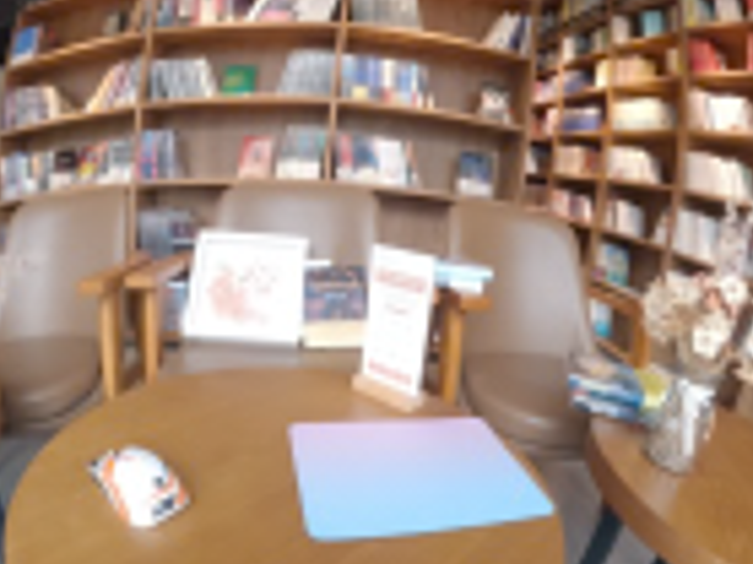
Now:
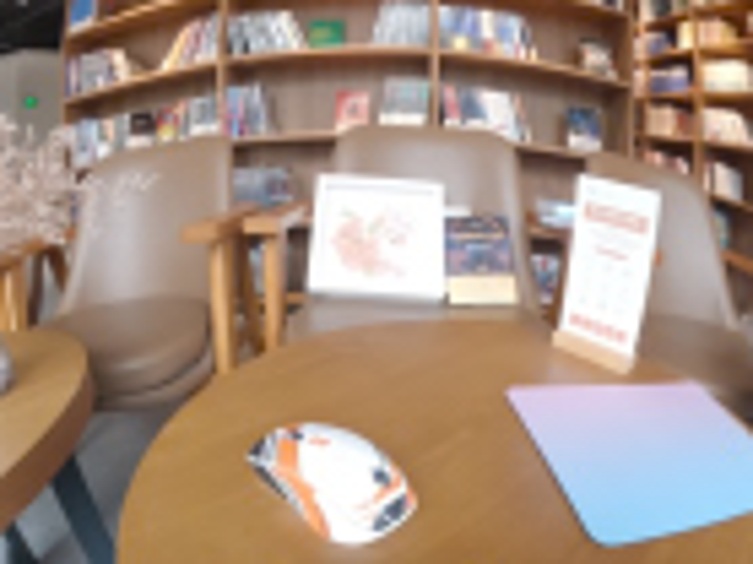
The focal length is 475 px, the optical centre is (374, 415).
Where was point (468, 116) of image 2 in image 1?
[360, 164]
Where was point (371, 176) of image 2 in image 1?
[245, 231]
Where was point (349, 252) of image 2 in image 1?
[221, 300]
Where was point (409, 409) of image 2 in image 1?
[210, 439]
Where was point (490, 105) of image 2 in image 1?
[382, 153]
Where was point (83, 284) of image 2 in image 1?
[1, 321]
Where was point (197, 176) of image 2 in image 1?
[101, 227]
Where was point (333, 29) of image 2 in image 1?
[245, 76]
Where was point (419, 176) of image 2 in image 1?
[287, 231]
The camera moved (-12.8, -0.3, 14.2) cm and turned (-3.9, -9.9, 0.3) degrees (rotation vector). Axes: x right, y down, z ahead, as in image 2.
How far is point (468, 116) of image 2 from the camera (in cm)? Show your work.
Match in image 1: (360, 164)
Lens distortion: too large to triangulate
Depth by eye ≈ 157.5 cm
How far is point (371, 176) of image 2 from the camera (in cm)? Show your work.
Match in image 1: (245, 231)
Lens distortion: too large to triangulate
Depth by eye ≈ 100.2 cm
